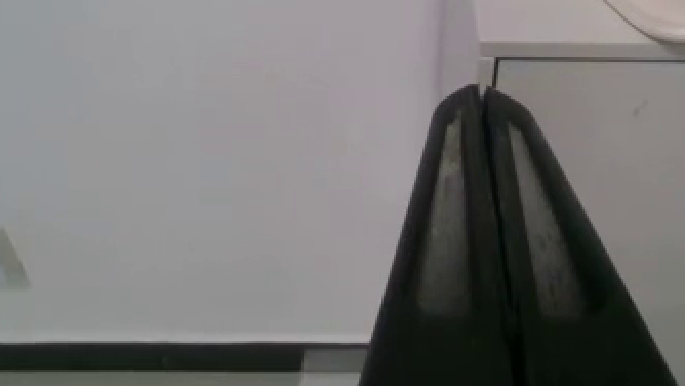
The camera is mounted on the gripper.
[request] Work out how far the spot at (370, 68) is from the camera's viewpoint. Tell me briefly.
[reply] Relative to the camera, the spot at (370, 68) sits at a depth of 21 inches.
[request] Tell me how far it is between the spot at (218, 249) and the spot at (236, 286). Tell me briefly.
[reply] Measured in 3D, the distance from the spot at (218, 249) to the spot at (236, 286) is 2 inches.
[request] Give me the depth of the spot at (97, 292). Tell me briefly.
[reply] The spot at (97, 292) lies at roughly 30 inches from the camera.
